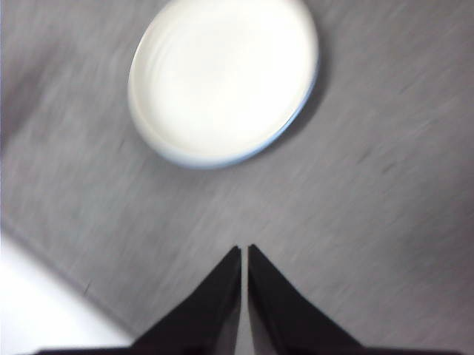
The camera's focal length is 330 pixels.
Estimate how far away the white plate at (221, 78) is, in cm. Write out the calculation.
Actual size ≈ 20.9 cm
Edges: (128, 84), (314, 84)
Apparent size = 314 − 128 = 186 px
Distance from the camera = focal length × actual size ÷ apparent size = 330 × 20.9 ÷ 186 = 37.1 cm
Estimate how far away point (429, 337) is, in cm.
26.5
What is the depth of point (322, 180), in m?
0.324
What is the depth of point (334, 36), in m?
0.368
